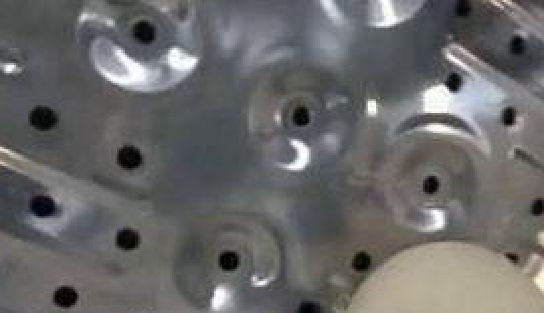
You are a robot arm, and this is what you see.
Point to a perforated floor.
(176, 126)

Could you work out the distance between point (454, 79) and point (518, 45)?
0.028 metres

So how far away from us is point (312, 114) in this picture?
0.216 metres

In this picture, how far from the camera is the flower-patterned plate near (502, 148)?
No flower-patterned plate in view

